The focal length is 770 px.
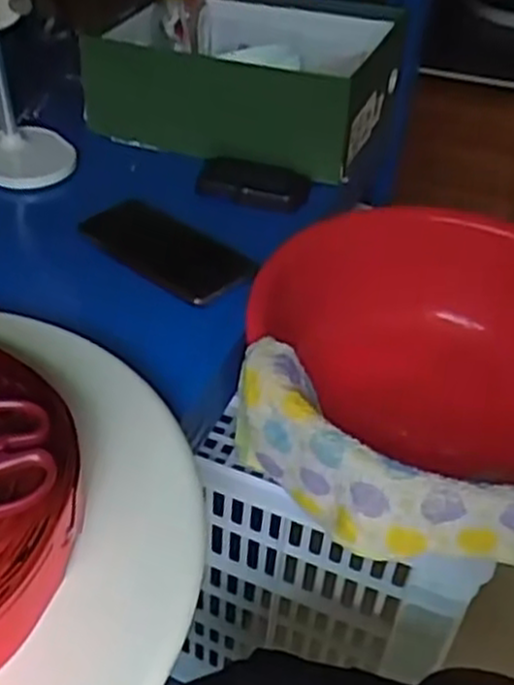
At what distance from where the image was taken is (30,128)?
0.88m

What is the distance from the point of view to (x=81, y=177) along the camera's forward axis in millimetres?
835

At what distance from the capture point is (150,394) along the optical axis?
533 mm

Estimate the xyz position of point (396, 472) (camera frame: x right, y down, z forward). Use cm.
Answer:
(9.1, 8.7, 51.9)

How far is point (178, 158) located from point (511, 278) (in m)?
0.36

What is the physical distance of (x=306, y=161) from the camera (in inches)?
36.64

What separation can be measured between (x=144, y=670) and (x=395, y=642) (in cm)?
37.1

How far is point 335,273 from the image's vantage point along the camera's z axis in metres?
0.76

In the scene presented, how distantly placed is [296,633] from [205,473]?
0.21 m

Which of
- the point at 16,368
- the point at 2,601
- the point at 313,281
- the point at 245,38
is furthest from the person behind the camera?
the point at 245,38

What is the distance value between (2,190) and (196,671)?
59.3 cm

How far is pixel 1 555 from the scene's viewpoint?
37.7cm

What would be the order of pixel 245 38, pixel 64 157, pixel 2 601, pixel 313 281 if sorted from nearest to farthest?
pixel 2 601
pixel 313 281
pixel 64 157
pixel 245 38

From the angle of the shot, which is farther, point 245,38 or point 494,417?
point 245,38

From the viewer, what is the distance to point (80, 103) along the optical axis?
903 millimetres

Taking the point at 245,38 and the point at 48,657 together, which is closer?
the point at 48,657

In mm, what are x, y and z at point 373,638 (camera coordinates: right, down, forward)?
(107, 274, 707)

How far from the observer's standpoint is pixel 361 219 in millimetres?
730

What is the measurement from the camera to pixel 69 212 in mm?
821

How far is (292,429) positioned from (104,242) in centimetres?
26.6

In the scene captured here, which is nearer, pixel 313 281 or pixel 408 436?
pixel 408 436

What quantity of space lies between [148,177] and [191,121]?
0.342ft

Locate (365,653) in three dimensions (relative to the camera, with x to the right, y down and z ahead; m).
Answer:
(0.101, 0.294, 0.722)
